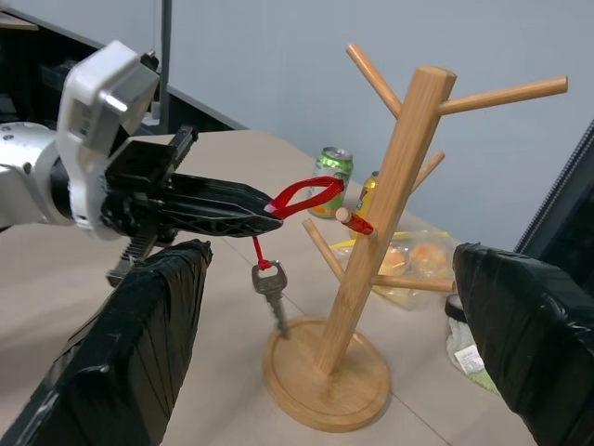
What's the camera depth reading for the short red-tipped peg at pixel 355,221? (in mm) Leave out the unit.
241
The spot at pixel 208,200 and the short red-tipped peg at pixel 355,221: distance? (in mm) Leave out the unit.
95
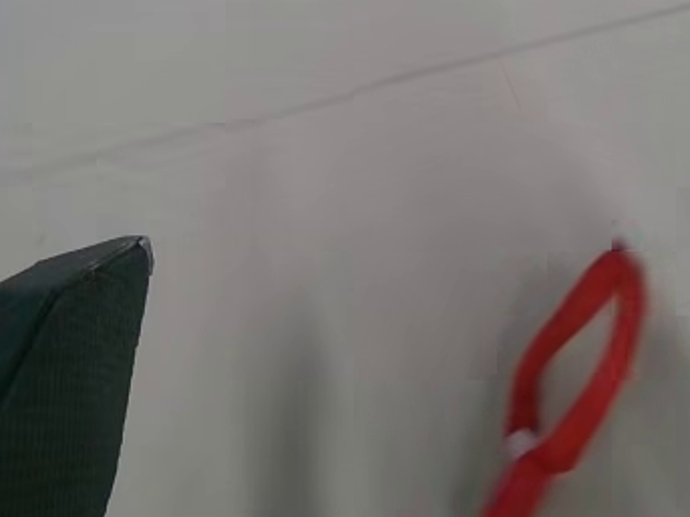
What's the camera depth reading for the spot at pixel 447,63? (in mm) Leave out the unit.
246
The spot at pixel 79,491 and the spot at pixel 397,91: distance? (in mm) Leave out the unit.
186
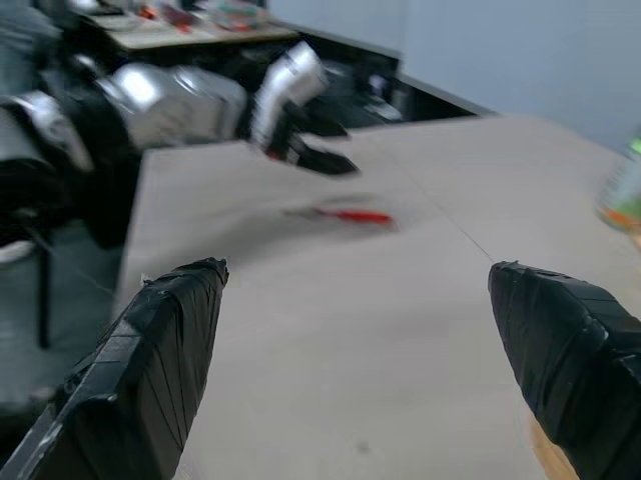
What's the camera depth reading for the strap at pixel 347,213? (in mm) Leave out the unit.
480
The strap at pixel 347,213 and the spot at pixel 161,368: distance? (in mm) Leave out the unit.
423
